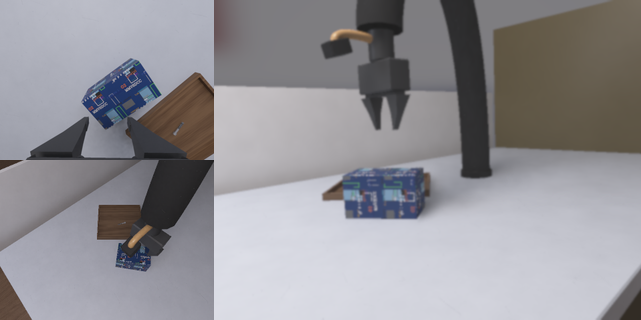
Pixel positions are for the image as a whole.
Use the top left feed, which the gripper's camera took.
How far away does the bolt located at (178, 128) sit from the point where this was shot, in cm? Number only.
30.4
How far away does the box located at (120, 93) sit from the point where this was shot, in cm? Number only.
20.6
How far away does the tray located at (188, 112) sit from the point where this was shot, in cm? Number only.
29.8
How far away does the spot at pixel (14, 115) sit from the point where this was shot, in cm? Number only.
31.3
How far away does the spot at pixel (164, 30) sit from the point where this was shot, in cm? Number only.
25.0
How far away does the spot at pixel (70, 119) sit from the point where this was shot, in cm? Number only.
31.3
